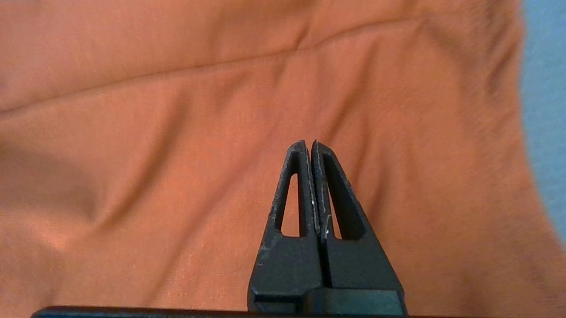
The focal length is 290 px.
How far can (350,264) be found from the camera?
75 mm

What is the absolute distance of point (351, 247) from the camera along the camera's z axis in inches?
3.15

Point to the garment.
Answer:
(177, 155)

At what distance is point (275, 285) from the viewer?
7.2 centimetres

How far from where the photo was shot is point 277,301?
0.230 feet

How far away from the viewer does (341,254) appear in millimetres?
78

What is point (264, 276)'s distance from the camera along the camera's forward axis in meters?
0.074
